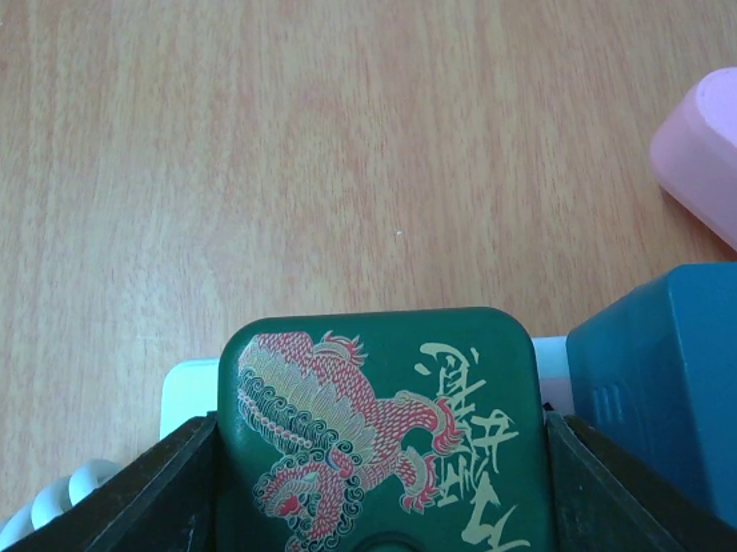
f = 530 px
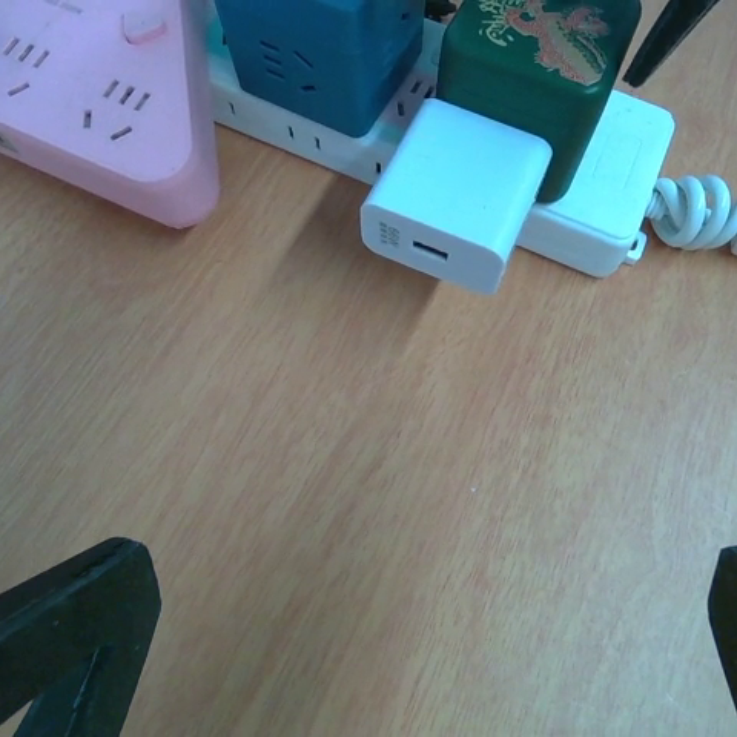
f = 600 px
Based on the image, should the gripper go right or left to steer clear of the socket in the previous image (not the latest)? left
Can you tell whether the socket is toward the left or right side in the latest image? left
